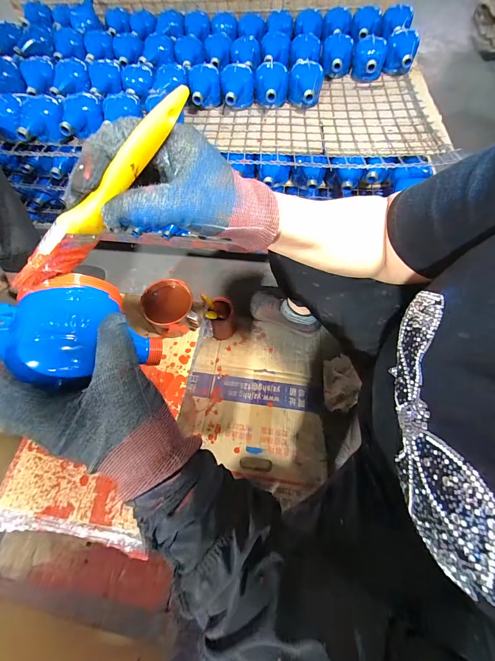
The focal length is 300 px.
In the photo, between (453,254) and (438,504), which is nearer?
(438,504)

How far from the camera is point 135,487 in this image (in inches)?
8.30

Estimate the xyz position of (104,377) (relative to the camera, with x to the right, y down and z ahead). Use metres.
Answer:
(-0.098, 0.029, 0.212)

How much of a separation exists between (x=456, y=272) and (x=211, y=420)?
2.122 feet

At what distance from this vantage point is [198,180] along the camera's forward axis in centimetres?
19.0

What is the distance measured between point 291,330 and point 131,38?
94.1cm

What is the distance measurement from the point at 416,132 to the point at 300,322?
523 millimetres

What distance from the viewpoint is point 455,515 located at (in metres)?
0.193

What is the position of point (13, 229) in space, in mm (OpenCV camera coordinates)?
(-583, -258, 715)

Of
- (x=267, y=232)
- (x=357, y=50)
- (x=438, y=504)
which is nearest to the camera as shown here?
(x=438, y=504)

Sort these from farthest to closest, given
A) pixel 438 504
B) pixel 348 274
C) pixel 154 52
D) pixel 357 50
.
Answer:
pixel 154 52
pixel 357 50
pixel 348 274
pixel 438 504

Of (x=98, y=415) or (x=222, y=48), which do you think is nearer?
(x=98, y=415)

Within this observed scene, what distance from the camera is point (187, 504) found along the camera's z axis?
8.43 inches

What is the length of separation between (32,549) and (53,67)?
3.656 ft

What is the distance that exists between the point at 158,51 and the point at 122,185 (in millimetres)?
946

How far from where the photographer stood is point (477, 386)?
0.657 ft

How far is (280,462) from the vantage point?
73.4cm

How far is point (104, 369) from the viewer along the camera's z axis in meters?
0.213

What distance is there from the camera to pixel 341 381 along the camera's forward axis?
76.3 centimetres

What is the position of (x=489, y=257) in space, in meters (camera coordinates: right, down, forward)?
(0.169, -0.053, 0.202)

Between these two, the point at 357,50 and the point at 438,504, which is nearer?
the point at 438,504

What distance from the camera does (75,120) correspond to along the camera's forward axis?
0.603 meters

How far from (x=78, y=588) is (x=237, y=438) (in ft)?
1.304
